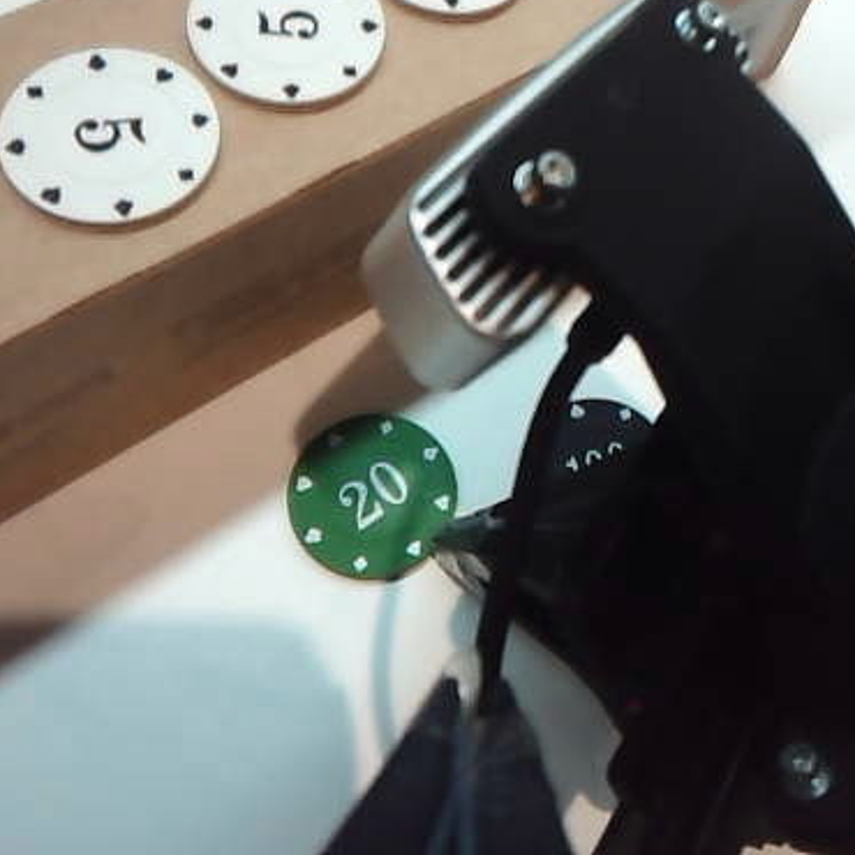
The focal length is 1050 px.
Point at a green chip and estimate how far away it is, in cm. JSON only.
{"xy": [370, 491], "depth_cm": 24.3}
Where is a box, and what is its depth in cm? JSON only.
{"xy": [5, 345], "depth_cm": 17.9}
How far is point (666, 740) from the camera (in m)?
0.147
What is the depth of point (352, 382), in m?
0.254
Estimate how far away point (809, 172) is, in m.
0.152
